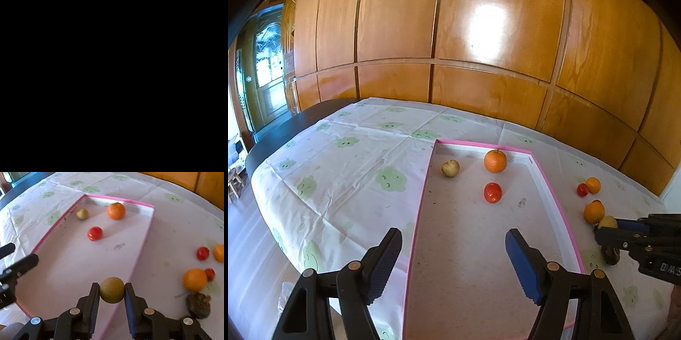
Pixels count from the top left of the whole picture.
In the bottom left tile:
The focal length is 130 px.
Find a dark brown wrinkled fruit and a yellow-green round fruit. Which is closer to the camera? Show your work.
Dark brown wrinkled fruit: pixel (199, 305), depth ≈ 14.5 cm
Yellow-green round fruit: pixel (111, 290), depth ≈ 11.2 cm
Compare the depths: 11.2 < 14.5
Closer to the camera: yellow-green round fruit
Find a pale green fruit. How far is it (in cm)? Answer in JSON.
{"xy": [82, 214], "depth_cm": 27.7}
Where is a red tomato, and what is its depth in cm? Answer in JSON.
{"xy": [95, 233], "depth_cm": 23.8}
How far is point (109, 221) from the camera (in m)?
0.28
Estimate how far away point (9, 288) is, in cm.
9.0
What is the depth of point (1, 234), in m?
0.33
